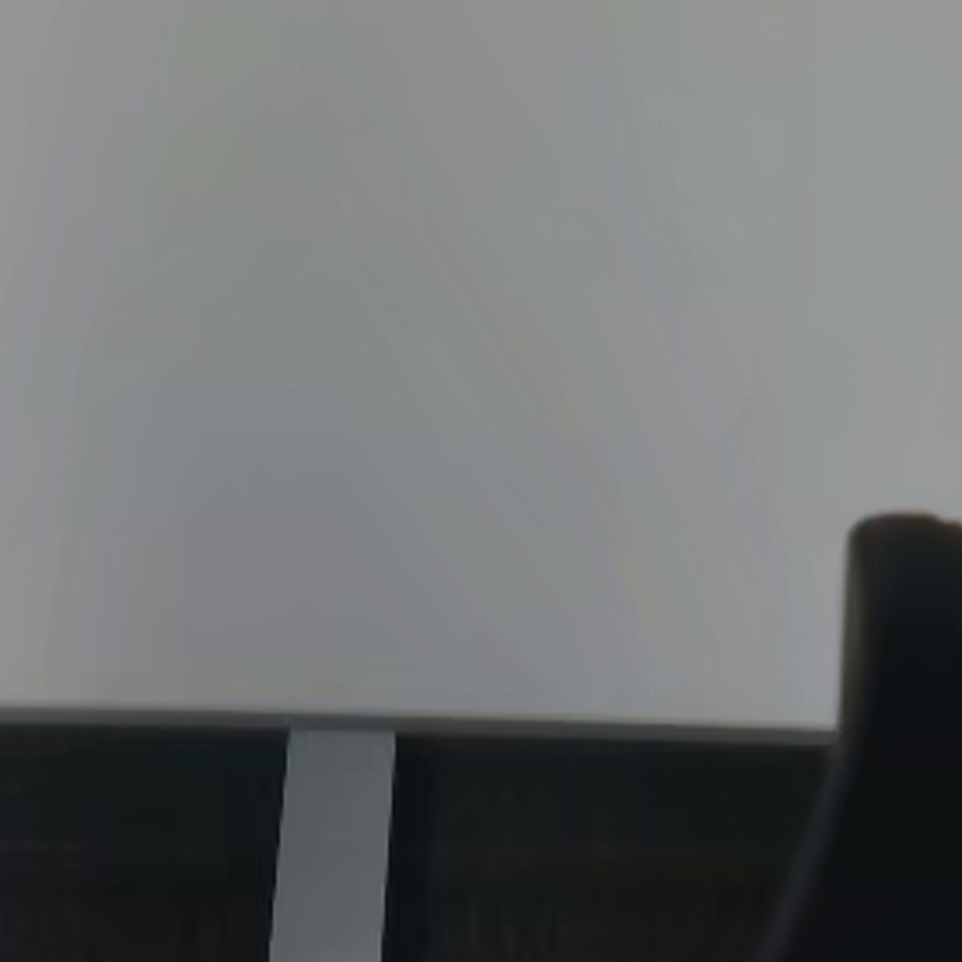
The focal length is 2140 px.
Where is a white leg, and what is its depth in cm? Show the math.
Pixel: (327, 935)
Edge pixels: (279, 861), (387, 867)
Span in the image = √((387 − 279)² + (867 − 861)²) = 108 px
Actual span ≈ 6.2 cm
Depth = focal length × actual span ÷ span in the image = 2140 × 6.2 ÷ 108 = 122.9 cm
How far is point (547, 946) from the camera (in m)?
1.22
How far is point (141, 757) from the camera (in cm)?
127.2
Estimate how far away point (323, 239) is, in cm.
50.0
